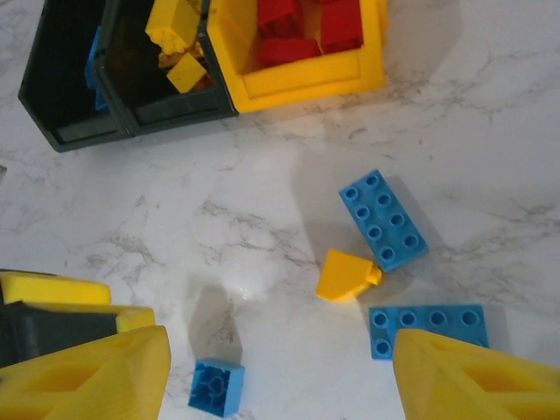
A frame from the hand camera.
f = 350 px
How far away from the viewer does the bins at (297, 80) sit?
The camera is 10.2 in from the bins at (297, 80).
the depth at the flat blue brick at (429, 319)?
That's 7.7 in.
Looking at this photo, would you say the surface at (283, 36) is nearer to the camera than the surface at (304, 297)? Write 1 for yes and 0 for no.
0
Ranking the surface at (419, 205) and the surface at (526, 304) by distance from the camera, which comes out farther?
The surface at (419, 205) lies farther out.
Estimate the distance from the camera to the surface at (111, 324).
It's roughly 5.8 in from the lens.
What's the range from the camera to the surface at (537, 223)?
It's roughly 8.1 in from the lens.
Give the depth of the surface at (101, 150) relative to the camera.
It's about 15.8 in away.
